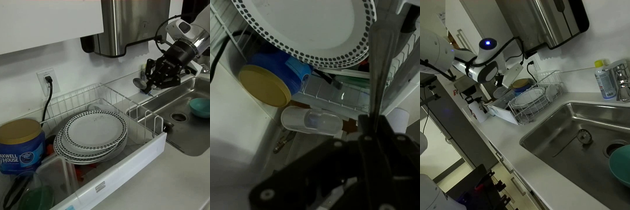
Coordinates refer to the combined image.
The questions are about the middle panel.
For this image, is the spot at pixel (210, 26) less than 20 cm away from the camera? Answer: no
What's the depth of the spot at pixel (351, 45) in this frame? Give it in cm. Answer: 37.9 cm
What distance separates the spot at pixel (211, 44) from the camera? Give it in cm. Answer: 50.7 cm
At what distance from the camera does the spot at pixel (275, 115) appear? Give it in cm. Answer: 103.8 cm
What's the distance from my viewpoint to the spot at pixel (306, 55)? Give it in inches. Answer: 18.3 in
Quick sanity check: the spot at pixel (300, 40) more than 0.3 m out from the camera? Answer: yes
